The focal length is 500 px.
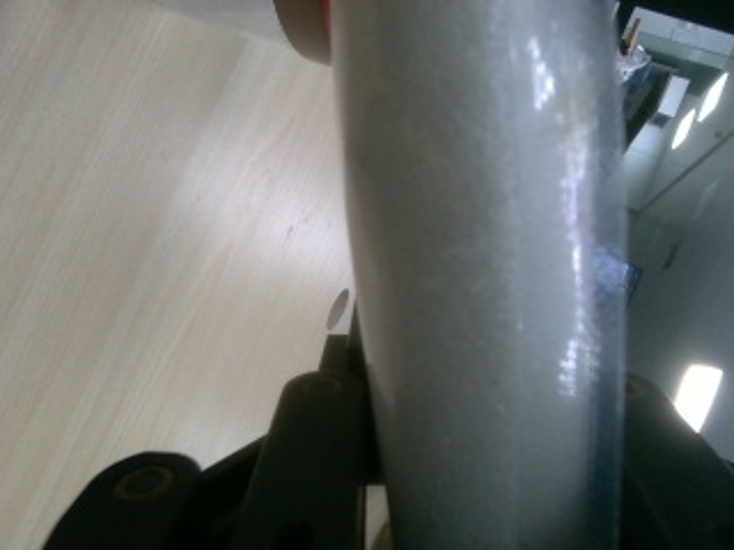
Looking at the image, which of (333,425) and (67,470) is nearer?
(333,425)

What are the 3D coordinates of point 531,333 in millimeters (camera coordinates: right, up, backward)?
(19, -7, -57)

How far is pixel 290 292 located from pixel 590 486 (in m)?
0.39

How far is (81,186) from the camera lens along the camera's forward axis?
20.1cm

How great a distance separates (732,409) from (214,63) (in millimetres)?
2179

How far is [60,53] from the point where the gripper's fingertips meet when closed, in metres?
0.16

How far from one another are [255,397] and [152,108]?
30.3cm

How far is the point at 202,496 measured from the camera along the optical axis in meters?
0.07

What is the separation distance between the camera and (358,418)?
7.1cm

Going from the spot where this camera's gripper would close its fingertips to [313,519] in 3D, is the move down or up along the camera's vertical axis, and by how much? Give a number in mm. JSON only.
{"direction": "down", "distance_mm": 20}

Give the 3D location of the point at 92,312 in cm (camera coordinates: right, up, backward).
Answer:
(-12.4, -1.7, -23.4)

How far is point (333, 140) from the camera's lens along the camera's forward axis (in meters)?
0.40

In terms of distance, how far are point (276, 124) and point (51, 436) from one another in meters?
0.21

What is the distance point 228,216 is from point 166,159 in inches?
2.76

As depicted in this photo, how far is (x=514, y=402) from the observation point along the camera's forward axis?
0.06 meters

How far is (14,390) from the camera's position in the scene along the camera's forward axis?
21.1 centimetres

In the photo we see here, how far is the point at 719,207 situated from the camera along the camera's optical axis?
2145mm

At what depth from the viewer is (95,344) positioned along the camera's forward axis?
24.2cm

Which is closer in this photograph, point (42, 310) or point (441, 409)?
point (441, 409)

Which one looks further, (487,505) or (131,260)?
(131,260)

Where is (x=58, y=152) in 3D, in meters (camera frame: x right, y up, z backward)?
(-0.112, 0.045, -0.187)

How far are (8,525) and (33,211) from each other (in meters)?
0.15

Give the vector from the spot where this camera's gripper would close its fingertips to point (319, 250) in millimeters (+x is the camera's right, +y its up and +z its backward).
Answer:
(-58, 29, -353)

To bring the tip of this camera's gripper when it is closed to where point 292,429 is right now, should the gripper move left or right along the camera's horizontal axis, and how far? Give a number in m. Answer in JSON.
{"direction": "left", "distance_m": 0.026}

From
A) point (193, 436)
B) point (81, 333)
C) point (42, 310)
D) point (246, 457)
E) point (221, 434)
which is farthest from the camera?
point (221, 434)

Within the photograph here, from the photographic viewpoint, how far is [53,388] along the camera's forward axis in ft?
0.75

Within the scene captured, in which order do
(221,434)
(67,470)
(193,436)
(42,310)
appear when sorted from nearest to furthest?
(42,310)
(67,470)
(193,436)
(221,434)
